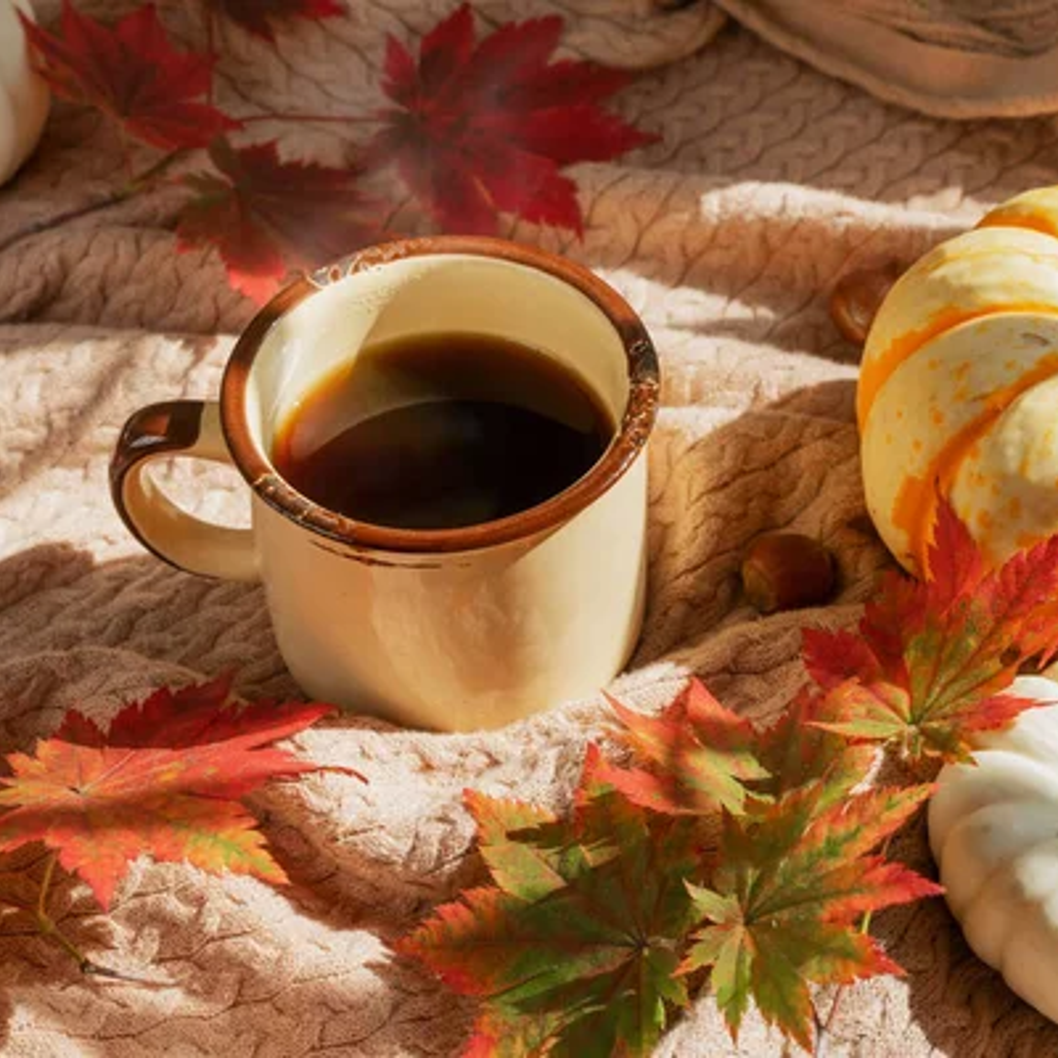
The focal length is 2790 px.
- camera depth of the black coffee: 57.5 cm.
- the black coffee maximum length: 7.0 cm.
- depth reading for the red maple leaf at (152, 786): 52.8 cm.
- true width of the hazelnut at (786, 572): 2.0 cm.
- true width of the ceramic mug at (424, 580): 9.5 cm.
